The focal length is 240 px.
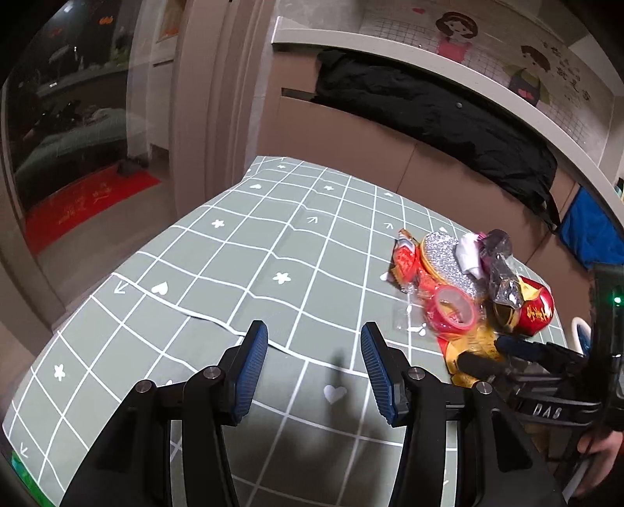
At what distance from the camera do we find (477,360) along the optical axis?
0.462ft

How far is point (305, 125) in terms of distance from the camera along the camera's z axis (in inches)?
25.08

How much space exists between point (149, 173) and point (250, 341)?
1.68 meters

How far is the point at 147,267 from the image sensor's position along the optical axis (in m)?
0.18

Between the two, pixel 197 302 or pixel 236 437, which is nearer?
pixel 236 437

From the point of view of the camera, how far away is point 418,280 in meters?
0.23

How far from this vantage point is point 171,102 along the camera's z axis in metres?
0.44

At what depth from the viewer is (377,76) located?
45.0cm

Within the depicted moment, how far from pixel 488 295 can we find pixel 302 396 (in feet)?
0.73

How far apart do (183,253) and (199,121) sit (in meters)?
0.55

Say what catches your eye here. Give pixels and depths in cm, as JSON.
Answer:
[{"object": "black garment", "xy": [449, 117], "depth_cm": 41.8}, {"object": "trash", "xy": [468, 288], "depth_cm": 22.1}, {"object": "counter", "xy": [234, 273], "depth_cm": 19.4}, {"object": "red wrapper", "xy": [404, 259], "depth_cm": 22.7}]

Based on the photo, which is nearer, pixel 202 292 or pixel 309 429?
pixel 309 429

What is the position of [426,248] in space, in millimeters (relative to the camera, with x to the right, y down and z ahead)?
(130, -17, 252)

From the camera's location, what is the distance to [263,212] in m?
0.26

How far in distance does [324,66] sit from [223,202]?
1.756 feet

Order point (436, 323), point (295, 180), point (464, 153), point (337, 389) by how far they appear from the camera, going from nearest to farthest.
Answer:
point (337, 389) → point (436, 323) → point (295, 180) → point (464, 153)

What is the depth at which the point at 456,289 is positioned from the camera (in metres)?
0.21

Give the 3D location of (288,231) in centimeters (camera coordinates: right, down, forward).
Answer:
(-2.5, -3.3, 24.7)
